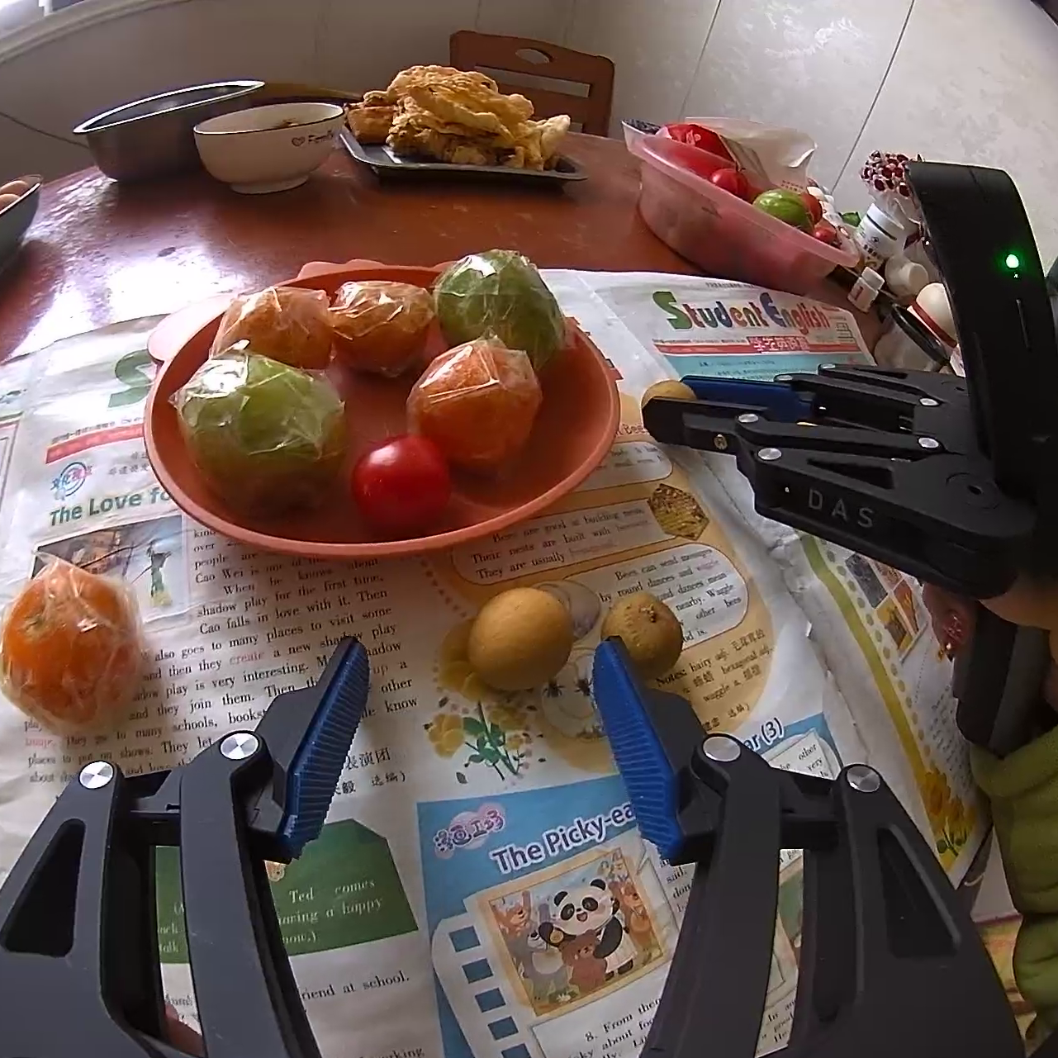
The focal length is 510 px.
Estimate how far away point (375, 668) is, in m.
0.129
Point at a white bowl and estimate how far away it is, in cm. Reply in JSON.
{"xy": [260, 150], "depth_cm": 24.6}
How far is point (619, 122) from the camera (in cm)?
88.9
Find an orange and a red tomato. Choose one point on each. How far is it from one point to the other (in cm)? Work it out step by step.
Orange: at (67, 665), depth ≈ 8.4 cm
Red tomato: at (402, 479), depth ≈ 13.5 cm
Offset across the image ≈ 8.5 cm
Depth offset = 13.5 − 8.4 = 5.1 cm
Distance = √(offset across the image² + depth offset²) = √(8.5² + 5.1²) = 9.9 cm
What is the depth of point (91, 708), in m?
0.088
